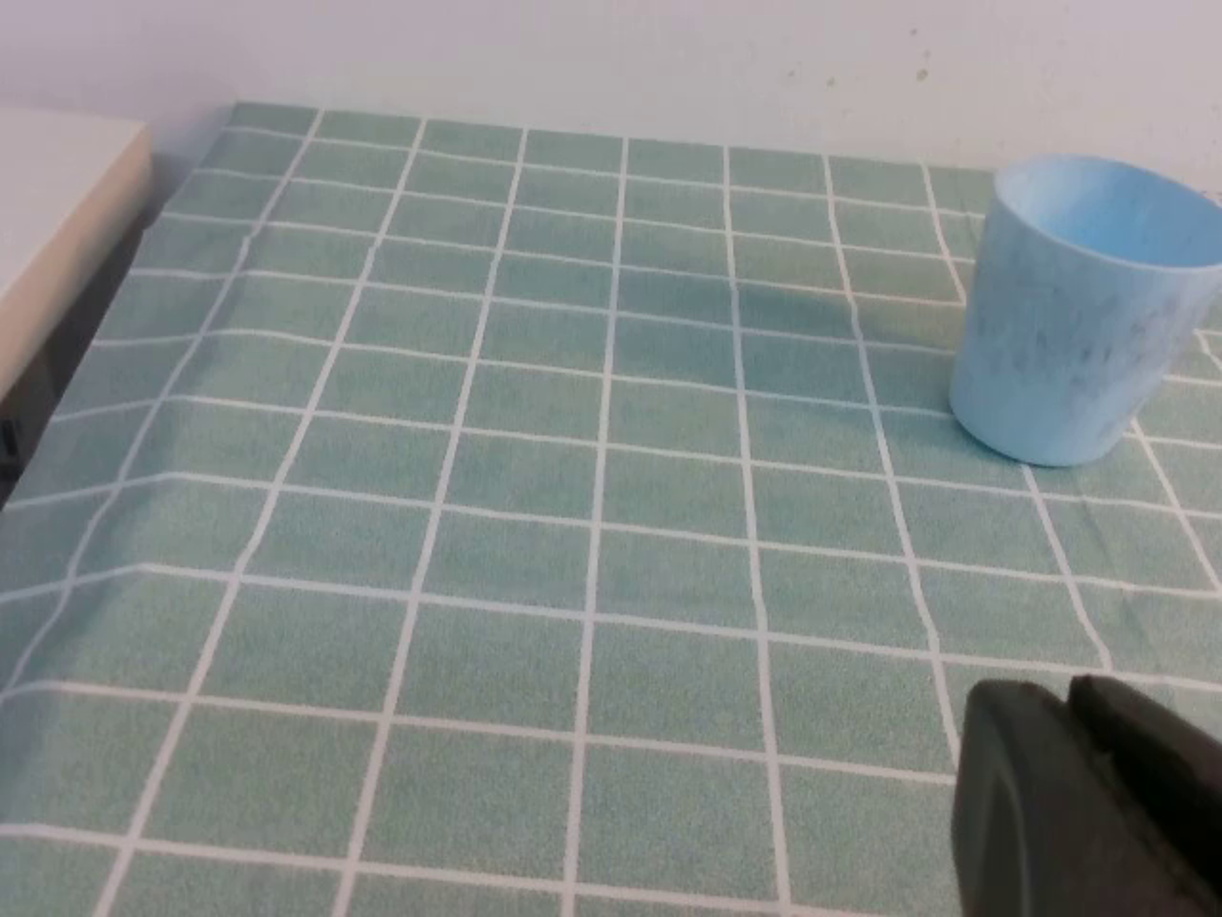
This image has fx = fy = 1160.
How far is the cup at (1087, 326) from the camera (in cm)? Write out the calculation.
Actual size ~ 10.6 cm
Edge pixels: (1058, 464), (1122, 165)
Size in the image = sqrt((1122 - 1058)**2 + (464 - 165)**2) = 306 px
Depth = focal length * actual size / size in the image = 1160 * 10.6 / 306 = 40.2 cm
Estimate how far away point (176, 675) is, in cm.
30.6
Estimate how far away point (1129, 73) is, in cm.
58.7
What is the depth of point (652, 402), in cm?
43.0
